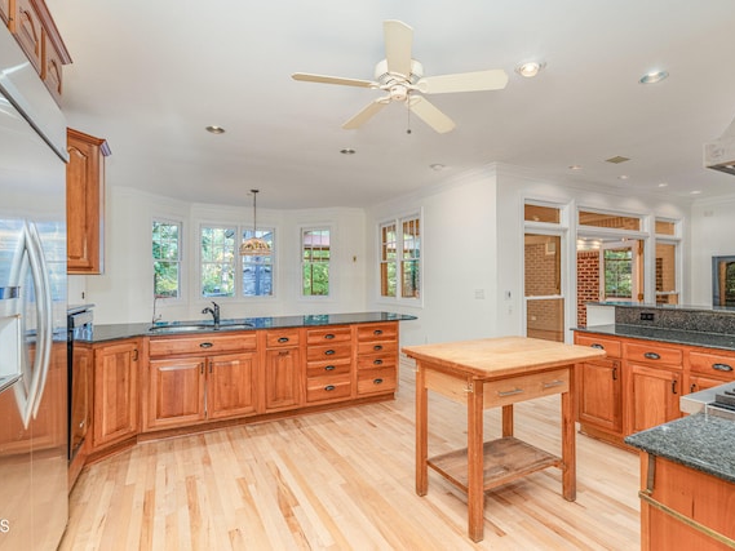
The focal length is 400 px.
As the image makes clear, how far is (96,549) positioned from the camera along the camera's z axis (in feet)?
6.69

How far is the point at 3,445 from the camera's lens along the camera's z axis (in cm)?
132

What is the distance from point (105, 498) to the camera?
2.49 meters

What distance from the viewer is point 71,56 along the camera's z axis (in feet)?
8.02

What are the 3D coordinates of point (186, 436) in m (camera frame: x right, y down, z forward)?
(-1.53, 1.37, 3.47)

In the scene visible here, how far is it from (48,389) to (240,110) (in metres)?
2.34

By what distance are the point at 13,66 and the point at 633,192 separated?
278 inches

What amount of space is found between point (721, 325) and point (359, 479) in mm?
2840

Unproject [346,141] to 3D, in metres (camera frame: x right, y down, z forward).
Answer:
(-0.20, -1.30, 3.90)

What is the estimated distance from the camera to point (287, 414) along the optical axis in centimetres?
389

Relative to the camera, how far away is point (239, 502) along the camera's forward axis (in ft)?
7.98

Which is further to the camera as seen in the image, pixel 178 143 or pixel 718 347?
pixel 178 143

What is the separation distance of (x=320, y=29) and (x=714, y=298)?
7.72 meters

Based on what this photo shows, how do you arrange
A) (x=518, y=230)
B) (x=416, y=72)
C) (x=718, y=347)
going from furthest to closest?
1. (x=518, y=230)
2. (x=718, y=347)
3. (x=416, y=72)

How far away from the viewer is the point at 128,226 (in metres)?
6.05

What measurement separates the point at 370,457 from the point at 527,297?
3.09 meters

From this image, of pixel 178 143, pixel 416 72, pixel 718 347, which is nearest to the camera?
pixel 416 72

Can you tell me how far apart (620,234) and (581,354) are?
4.61 meters

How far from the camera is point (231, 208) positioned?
7.51 meters

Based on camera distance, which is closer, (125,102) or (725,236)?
(125,102)

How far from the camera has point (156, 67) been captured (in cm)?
259

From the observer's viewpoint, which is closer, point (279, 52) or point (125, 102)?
point (279, 52)

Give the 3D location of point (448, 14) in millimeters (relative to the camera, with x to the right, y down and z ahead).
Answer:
(411, -1314, 2019)
